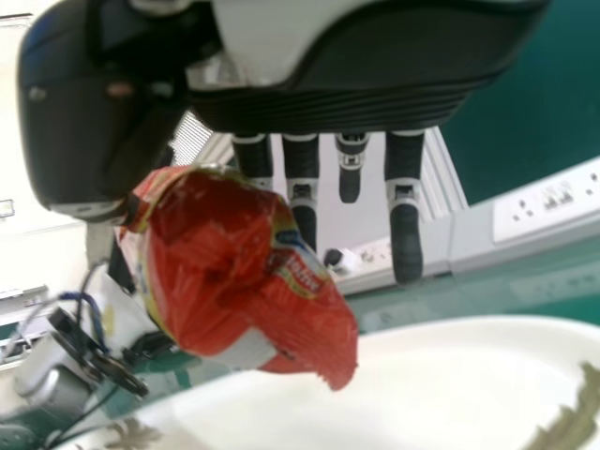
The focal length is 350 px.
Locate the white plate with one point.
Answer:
(422,384)

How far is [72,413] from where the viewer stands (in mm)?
182

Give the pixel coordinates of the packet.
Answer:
(244, 272)
